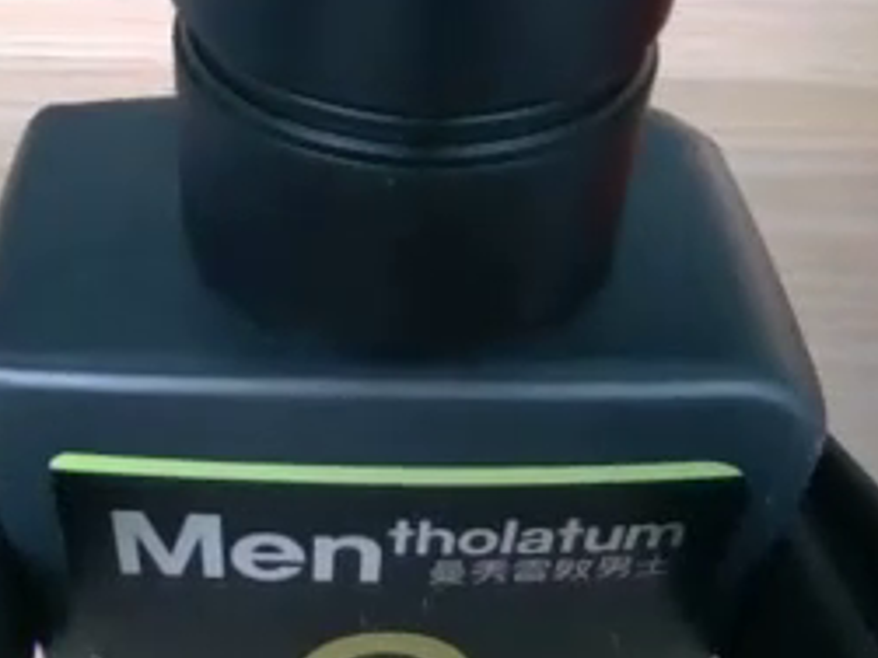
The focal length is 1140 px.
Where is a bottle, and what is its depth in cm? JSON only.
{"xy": [386, 376], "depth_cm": 8.3}
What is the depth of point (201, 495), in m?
0.090
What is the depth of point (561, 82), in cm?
7.1
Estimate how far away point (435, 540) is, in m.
0.092
